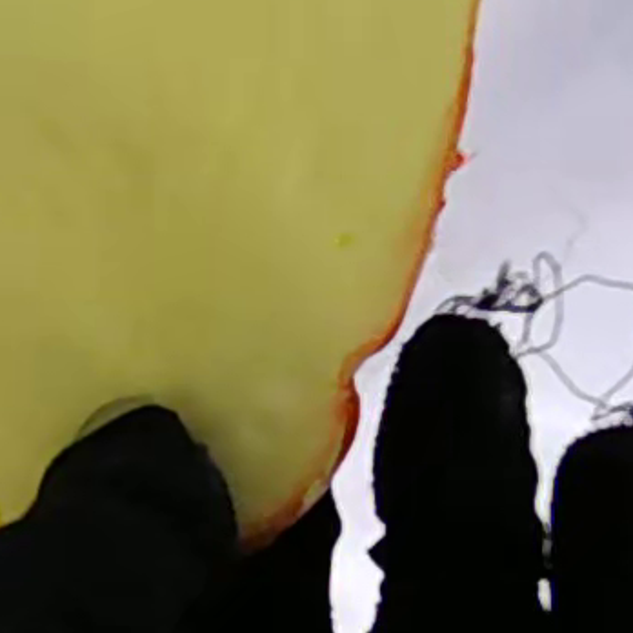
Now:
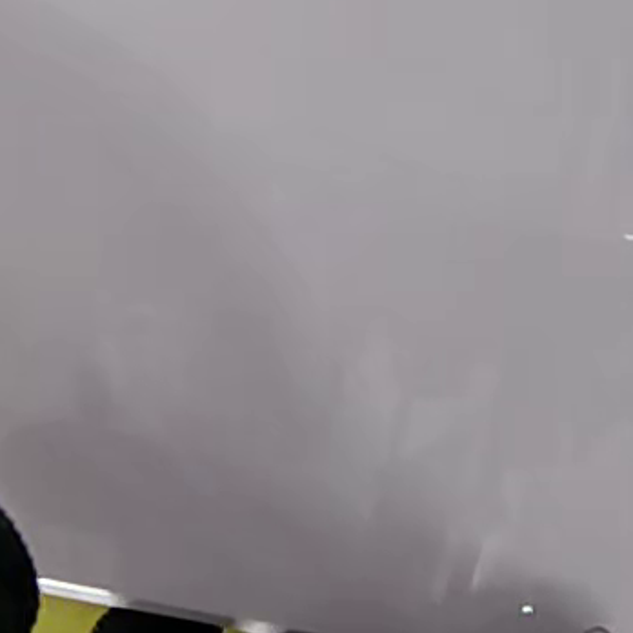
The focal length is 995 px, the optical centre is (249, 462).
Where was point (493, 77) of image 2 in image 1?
out of view
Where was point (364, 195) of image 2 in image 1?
out of view
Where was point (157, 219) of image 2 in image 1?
out of view
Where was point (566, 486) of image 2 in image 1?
out of view
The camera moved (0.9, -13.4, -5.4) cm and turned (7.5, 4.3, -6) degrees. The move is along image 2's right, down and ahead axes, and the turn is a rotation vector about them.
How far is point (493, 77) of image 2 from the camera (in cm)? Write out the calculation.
In image 1: out of view, so can't triangulate
Depth ≈ 13.3 cm
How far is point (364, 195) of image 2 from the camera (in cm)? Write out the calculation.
In image 1: out of view, so can't triangulate
Depth ≈ 13.4 cm
